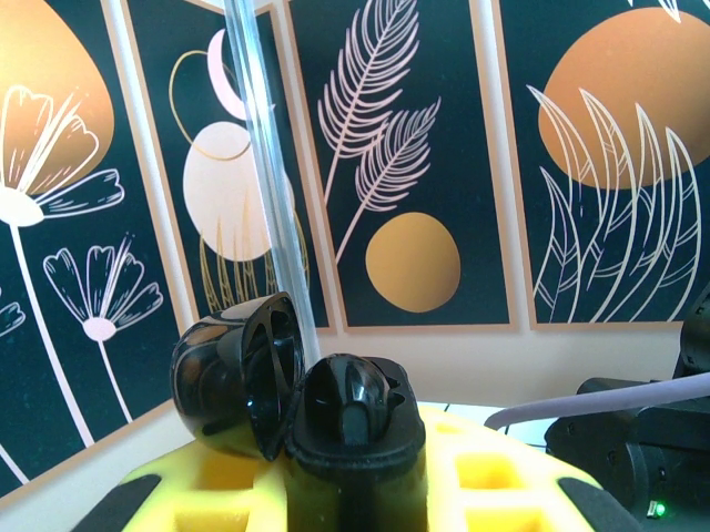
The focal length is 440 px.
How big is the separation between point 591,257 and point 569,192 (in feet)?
0.336

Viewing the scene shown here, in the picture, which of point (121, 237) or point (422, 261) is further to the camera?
point (422, 261)

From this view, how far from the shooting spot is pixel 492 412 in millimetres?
662

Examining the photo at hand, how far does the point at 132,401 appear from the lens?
0.589 metres

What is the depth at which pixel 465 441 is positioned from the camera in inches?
2.93

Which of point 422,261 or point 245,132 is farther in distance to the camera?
point 245,132

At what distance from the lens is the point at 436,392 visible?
0.804 meters

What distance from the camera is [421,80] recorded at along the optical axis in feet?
2.305

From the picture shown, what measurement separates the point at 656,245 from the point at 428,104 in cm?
39.2

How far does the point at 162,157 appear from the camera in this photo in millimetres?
663

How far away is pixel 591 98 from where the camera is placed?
0.602 meters

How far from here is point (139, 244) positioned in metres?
0.618

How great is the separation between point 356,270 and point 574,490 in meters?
0.777

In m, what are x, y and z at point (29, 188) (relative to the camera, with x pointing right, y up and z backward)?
(-0.372, 0.091, -0.499)

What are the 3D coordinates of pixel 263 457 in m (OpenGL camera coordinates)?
(-0.014, -0.029, -0.068)

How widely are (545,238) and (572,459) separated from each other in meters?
0.503

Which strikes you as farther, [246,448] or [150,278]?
[150,278]
